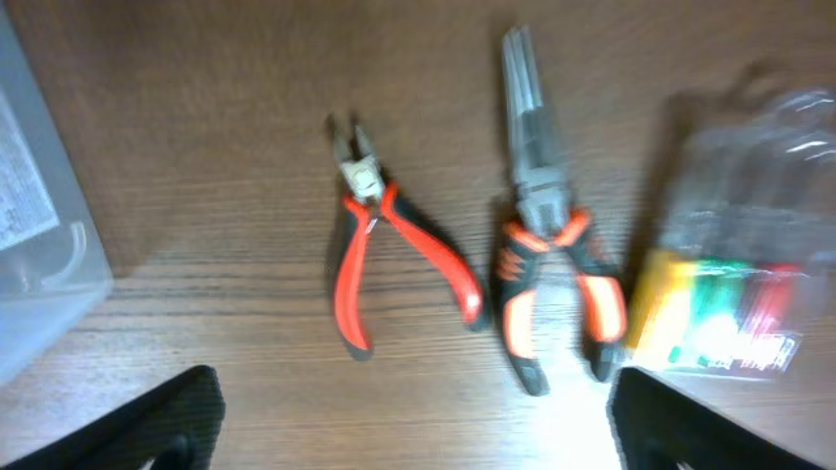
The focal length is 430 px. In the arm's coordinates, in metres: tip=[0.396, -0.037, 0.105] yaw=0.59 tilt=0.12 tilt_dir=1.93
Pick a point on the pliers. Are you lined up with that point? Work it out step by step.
Pliers: pixel (372, 200)
Where the gripper would land: (409, 245)
Gap right in the image ≈ -0.015 m
Gap up in the image ≈ 0.020 m
Image right, in the arm's axes = (cos(yaw), sin(yaw)) = (cos(0.59), sin(0.59)) = (0.831, 0.556)
Image up, in the arm's axes = (-sin(yaw), cos(yaw)) = (-0.556, 0.831)
Move = gap right × image right + gap up × image up = -0.015 × (0.831, 0.556) + 0.020 × (-0.556, 0.831) = (-0.024, 0.008) m
Goal = tip + move = (0.396, -0.037) + (-0.024, 0.008) = (0.372, -0.029) m
Length of the move = √((-0.024)² + 0.008²) = 0.025 m
Lined up (within 0.02 m)? 0.025 ≥ 0.02, so no
